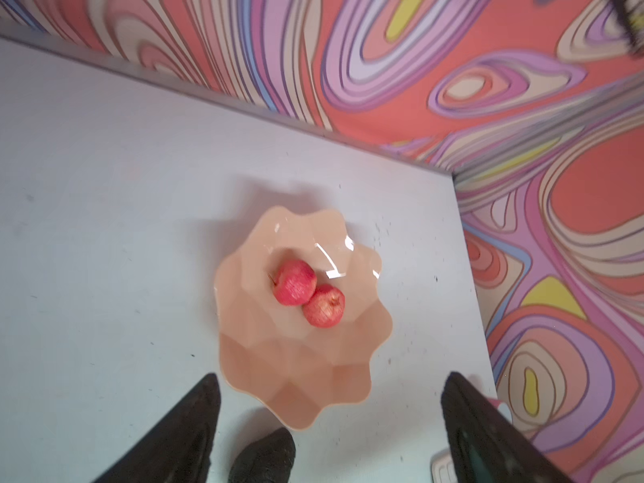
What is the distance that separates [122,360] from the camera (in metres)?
0.283

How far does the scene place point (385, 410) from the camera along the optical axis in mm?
436

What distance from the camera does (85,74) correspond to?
324mm

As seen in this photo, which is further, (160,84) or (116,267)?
(160,84)

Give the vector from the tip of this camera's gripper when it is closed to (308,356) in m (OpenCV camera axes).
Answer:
(-0.019, 0.098, 0.279)

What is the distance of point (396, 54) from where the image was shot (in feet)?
1.319

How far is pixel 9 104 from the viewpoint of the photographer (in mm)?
283

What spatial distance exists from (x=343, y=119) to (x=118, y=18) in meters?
0.346

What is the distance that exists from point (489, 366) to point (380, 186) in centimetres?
45.7

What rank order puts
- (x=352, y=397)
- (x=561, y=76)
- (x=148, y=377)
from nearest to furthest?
(x=148, y=377) < (x=352, y=397) < (x=561, y=76)

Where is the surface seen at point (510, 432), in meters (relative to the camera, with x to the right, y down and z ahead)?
(0.048, 0.045, 0.067)

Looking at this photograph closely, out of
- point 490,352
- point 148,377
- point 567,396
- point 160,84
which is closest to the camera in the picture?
point 148,377

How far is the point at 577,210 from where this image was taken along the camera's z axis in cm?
54.2

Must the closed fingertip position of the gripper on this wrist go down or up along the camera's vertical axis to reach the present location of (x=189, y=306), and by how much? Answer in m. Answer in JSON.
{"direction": "down", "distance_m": 0.022}

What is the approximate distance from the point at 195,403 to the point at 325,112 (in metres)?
0.499

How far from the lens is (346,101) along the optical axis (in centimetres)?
47.7

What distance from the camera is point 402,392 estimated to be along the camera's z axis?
18.18 inches

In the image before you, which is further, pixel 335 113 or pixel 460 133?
pixel 460 133

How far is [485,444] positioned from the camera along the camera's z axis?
70 mm

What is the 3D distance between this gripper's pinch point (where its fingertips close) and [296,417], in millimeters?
246

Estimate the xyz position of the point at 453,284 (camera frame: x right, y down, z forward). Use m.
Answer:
(0.302, 0.091, 0.608)

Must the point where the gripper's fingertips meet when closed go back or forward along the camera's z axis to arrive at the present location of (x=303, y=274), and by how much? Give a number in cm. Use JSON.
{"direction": "forward", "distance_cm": 25.3}

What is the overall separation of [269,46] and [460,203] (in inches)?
24.91

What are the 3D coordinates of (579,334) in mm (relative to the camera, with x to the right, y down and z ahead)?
(520, 175, 531)

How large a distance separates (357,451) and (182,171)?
44.0 cm

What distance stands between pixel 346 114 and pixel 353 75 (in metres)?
0.080

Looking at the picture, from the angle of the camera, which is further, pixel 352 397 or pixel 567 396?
pixel 567 396
